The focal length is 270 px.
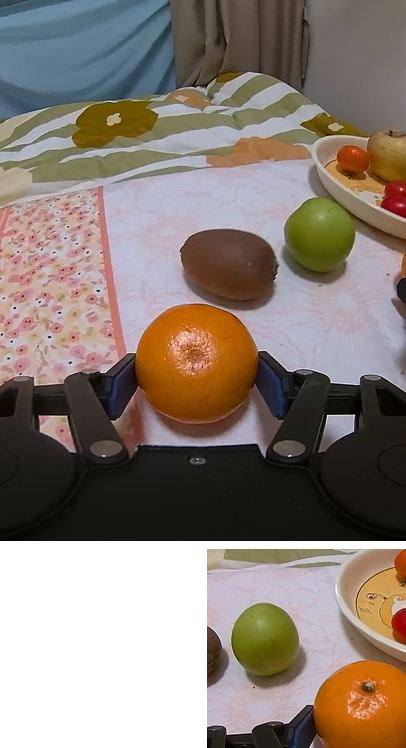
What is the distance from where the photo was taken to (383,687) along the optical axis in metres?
0.113

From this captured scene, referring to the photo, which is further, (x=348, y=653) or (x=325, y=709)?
(x=348, y=653)

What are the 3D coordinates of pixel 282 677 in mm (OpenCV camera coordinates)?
(-19, 22, 210)

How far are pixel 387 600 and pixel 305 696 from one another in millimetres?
127

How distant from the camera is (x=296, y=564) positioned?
0.696 m

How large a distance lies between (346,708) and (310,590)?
0.197 m

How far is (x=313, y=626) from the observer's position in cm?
24.6

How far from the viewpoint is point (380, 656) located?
0.675ft

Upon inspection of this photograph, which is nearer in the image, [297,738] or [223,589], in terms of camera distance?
[297,738]

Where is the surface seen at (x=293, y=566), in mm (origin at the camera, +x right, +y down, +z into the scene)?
(-40, -213, 688)

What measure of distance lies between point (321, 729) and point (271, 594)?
206mm

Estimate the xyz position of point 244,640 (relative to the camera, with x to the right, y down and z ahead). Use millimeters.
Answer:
(-45, -5, 190)

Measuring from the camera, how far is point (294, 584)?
11.87 inches

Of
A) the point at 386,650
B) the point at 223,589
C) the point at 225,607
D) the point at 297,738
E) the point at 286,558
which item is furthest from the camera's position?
the point at 286,558

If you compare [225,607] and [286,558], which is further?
[286,558]

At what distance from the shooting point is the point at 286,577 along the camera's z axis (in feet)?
1.035

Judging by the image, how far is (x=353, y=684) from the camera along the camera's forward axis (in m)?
0.117

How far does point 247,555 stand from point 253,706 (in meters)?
0.673

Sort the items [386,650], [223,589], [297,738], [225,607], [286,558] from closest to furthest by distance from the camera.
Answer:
[297,738], [386,650], [225,607], [223,589], [286,558]

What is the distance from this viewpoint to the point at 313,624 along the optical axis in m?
0.247

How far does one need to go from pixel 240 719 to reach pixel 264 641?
0.194 ft

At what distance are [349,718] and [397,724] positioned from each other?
0.066 feet

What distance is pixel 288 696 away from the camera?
0.197 metres
